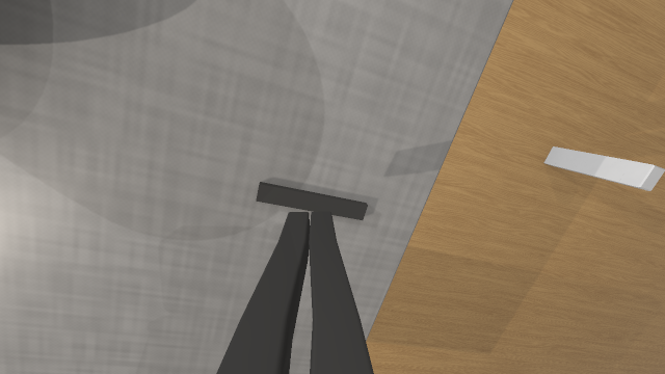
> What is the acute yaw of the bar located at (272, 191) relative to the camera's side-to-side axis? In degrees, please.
About 15°
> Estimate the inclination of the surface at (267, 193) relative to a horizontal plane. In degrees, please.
About 0°
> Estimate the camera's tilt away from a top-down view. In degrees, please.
About 21°
